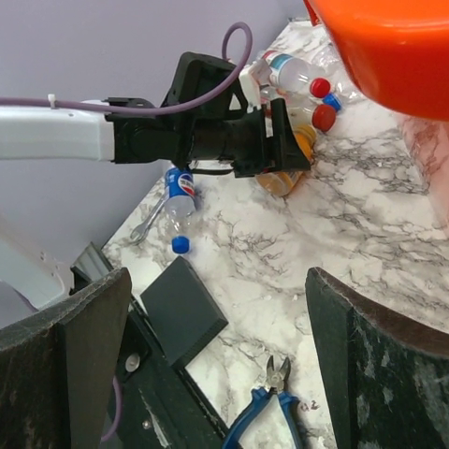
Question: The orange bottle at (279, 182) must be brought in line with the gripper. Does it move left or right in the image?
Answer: left

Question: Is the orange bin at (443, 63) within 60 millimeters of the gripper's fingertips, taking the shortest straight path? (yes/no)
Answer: No

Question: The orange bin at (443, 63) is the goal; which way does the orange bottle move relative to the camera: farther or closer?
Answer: closer

